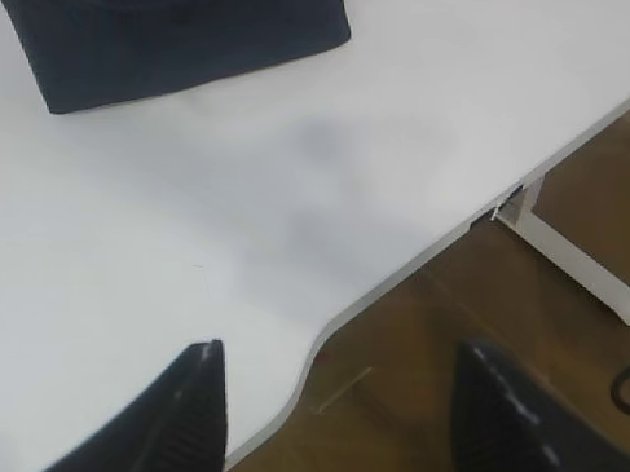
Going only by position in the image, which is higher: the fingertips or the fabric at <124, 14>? The fabric at <124, 14>
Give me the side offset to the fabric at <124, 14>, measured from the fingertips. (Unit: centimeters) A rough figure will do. Left by 13 cm
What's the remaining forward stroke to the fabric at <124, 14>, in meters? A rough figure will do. 0.31 m
